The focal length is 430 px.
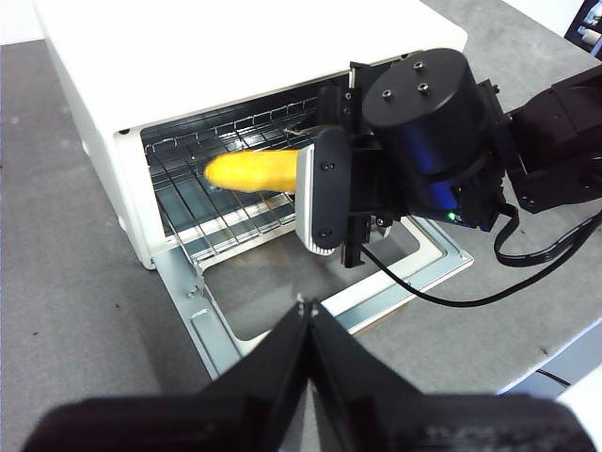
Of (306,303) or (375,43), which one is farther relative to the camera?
(375,43)

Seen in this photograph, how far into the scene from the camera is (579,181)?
23.1 centimetres

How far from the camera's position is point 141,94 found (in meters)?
0.310

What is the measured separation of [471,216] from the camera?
258mm

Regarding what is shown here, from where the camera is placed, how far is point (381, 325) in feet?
1.447

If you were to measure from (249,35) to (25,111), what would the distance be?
1.239 feet

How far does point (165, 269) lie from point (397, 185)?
24.4 cm

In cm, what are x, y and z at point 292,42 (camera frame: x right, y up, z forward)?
(-1.4, 16.1, 37.7)

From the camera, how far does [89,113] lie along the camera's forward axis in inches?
11.82

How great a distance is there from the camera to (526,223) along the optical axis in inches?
21.93

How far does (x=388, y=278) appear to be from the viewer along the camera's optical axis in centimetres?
42.7

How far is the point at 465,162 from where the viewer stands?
236 millimetres

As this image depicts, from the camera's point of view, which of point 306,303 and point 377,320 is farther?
point 377,320

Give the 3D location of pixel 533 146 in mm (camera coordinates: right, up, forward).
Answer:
(124, 44, 235)

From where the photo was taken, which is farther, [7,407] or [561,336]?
[561,336]

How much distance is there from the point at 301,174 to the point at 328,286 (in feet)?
0.740

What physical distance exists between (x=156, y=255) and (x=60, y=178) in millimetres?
191

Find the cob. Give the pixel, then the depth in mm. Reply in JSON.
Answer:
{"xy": [252, 171], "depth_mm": 362}
